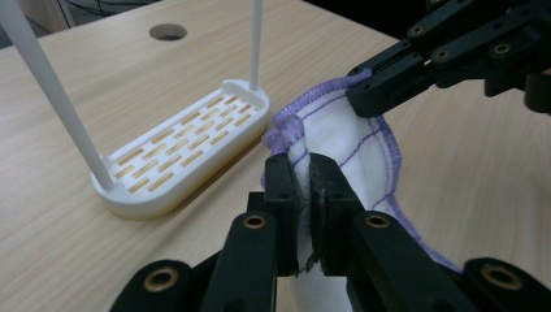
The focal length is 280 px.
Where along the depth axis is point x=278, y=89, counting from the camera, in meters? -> 0.327 m
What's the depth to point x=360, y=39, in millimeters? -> 438 mm
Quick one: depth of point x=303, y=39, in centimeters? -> 41.5 cm
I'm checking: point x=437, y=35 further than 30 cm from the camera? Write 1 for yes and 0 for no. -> 0
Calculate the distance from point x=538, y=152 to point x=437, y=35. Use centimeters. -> 27.5 cm
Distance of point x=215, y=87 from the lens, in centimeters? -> 31.3 cm
